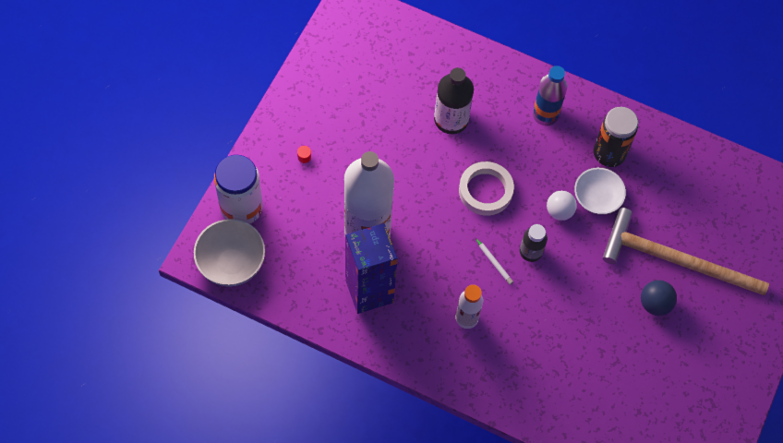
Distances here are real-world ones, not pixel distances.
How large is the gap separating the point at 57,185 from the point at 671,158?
1.75 metres

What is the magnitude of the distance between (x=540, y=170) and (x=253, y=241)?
58.0 cm

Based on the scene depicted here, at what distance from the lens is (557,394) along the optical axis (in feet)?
8.01

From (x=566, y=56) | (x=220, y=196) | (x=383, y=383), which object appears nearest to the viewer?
(x=220, y=196)

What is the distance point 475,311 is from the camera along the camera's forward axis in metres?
2.41

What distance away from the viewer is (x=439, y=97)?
2.56 m

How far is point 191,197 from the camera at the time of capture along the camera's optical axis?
3.61m

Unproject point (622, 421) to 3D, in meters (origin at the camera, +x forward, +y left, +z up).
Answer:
(2.425, -0.419, -0.362)

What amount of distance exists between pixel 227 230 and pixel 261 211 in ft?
0.27

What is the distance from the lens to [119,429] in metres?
3.34

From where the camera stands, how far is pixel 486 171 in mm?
2613

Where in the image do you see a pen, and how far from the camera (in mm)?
[495, 262], 2536 mm

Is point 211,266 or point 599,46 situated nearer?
point 211,266

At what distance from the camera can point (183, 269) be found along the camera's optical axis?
2.52 meters

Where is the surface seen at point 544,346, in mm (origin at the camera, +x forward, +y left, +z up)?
(2480, -283, -232)

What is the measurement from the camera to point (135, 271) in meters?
3.52

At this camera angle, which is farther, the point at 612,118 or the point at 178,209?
the point at 178,209

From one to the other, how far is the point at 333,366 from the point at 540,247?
1.08 meters
